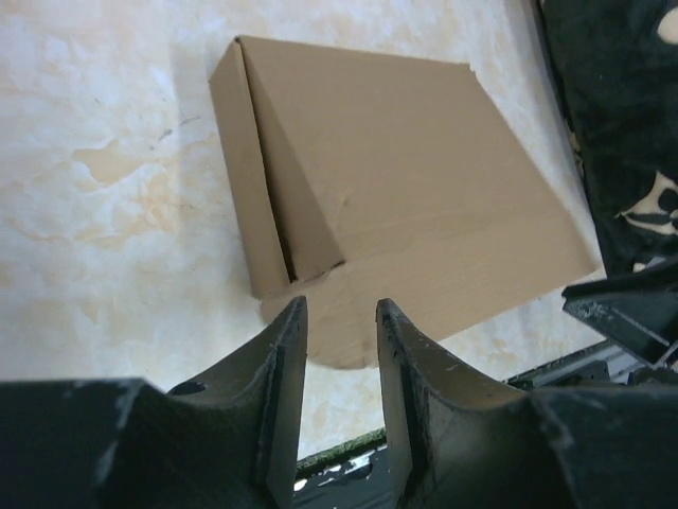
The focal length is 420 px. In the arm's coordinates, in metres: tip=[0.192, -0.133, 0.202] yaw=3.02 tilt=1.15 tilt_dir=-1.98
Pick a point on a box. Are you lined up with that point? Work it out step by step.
Box: pixel (382, 179)
Spot straight below the gripper: (211, 322)
Gap right in the picture ≈ 0.083 m
Gap up in the picture ≈ 0.095 m
Picture right, in the arm's axes = (cos(yaw), sin(yaw)) = (cos(3.02), sin(3.02)) = (-0.993, 0.121)
Picture up, in the arm's axes = (-sin(yaw), cos(yaw)) = (-0.121, -0.993)
Move = gap right · picture right + gap up · picture up = 0.083 · (-0.993, 0.121) + 0.095 · (-0.121, -0.993) = (-0.094, -0.084) m
Target = tip + move = (0.192, -0.133) + (-0.094, -0.084) = (0.098, -0.217) m
Length of the move = √((-0.094)² + (-0.084)²) = 0.126 m
Lined up (within 0.02 m)? 0.126 ≥ 0.02, so no
